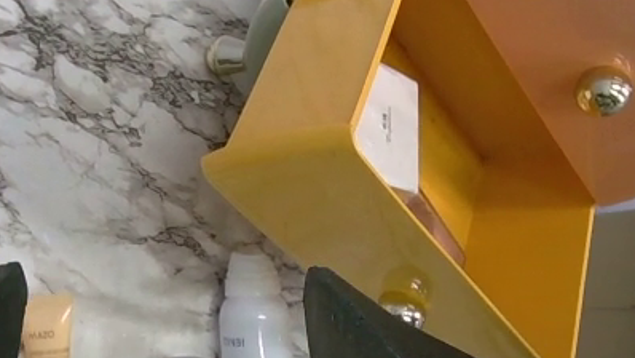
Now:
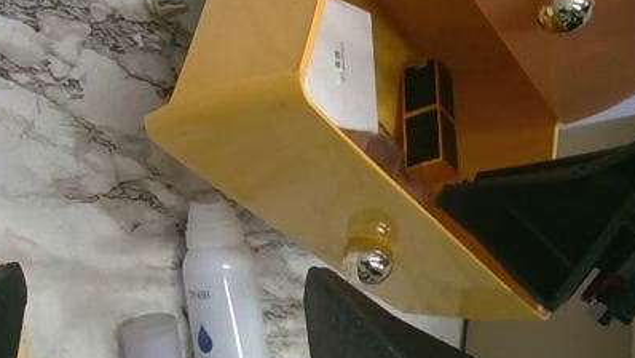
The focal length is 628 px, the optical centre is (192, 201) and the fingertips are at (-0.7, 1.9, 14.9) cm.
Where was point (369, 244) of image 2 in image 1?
[403, 299]
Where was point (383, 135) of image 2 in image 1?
[422, 199]
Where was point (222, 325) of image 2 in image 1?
out of view
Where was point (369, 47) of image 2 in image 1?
[414, 114]
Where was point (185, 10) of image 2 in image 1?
[243, 69]
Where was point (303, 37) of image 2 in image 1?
[356, 95]
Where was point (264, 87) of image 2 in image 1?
[316, 135]
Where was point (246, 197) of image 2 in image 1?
[290, 247]
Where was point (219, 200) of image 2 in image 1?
[259, 253]
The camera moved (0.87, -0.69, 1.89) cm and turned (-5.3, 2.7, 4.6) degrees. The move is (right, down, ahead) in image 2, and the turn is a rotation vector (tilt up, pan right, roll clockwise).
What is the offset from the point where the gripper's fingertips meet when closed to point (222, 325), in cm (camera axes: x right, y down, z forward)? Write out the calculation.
Match in image 1: out of view, so can't triangulate
Depth ≈ 35.7 cm
Right of the camera = (x - centre x) * depth / focal length = (222 - 192) * 35.7 / 628 = 1.7 cm
Down from the camera = (y - centre y) * depth / focal length = (325 - 201) * 35.7 / 628 = 7.0 cm
From the fingertips = (right, down, depth) - fingertips = (1.7, 7.0, 35.7) - (-0.7, 1.9, 14.9) = (2.4, 5.1, 20.8) cm
Between the fingers? no
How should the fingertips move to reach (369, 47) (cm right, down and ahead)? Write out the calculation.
Match in image 1: (414, 114)
Lens distortion: small
Without the rotation = (414, 114) rotated by (5.3, -2.7, -4.6) degrees = (375, 39)
Disparity in y = 39 - 47 = -8 px, too small to triangulate
Depth ≈ 27.6 cm
Right of the camera = (x - centre x) * depth / focal length = (369 - 192) * 27.6 / 628 = 7.8 cm
Down from the camera = (y - centre y) * depth / focal length = (47 - 201) * 27.6 / 628 = -6.8 cm
From the fingertips = (right, down, depth) - fingertips = (7.8, -6.8, 27.6) - (-0.7, 1.9, 14.9) = (8.5, -8.7, 12.7) cm
Between the fingers? no
